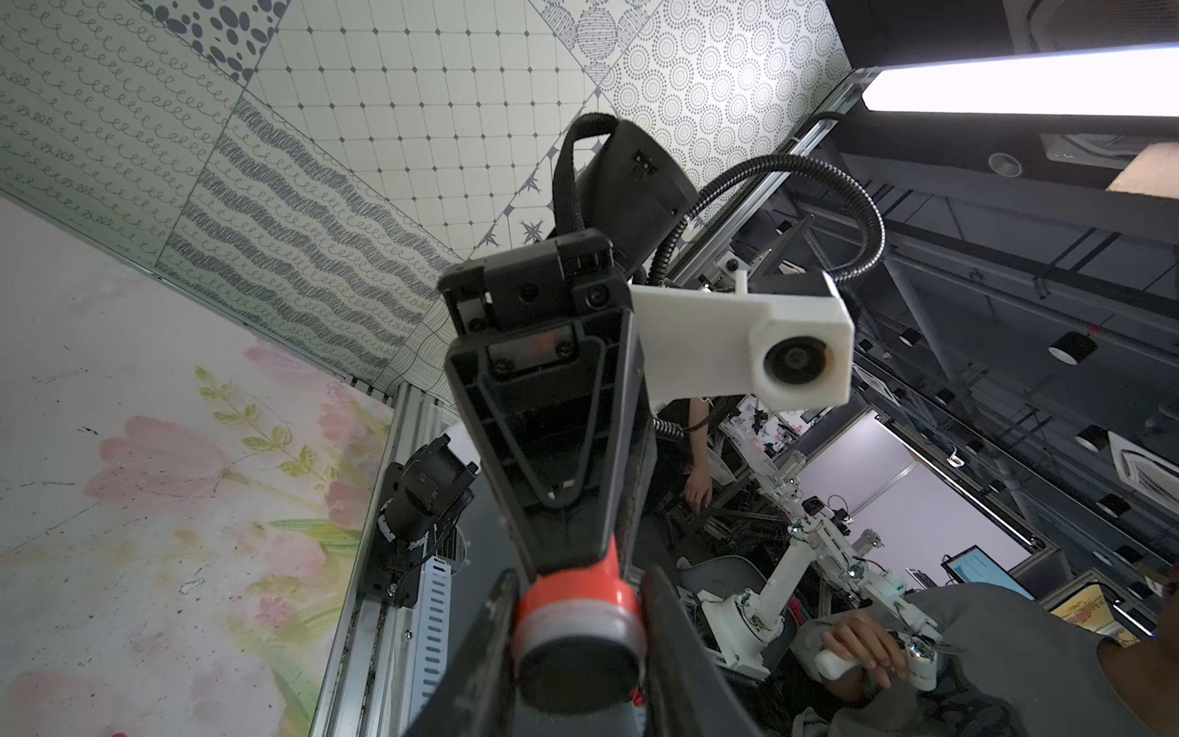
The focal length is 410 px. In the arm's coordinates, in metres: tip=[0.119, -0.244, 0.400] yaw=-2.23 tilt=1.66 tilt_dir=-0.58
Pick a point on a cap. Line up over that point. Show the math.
Cap: pixel (577, 669)
Going straight down, the gripper lands at: (582, 592)
Error right in the picture ≈ -0.004 m
Error up in the picture ≈ -0.021 m
Picture right, in the arm's axes = (cos(yaw), sin(yaw)) = (cos(-2.23), sin(-2.23)) = (-0.612, -0.790)
Picture up, in the arm's axes = (-sin(yaw), cos(yaw)) = (0.790, -0.612)
Move = error right × picture right + error up × picture up = -0.004 × (-0.612, -0.790) + (-0.021) × (0.790, -0.612) = (-0.014, 0.016) m
Goal = tip + move = (0.119, -0.244) + (-0.014, 0.016) = (0.105, -0.228) m
Distance to move = √((-0.014)² + 0.016²) = 0.021 m
Lined up already (within 0.02 m)? 0.021 ≥ 0.02, so no
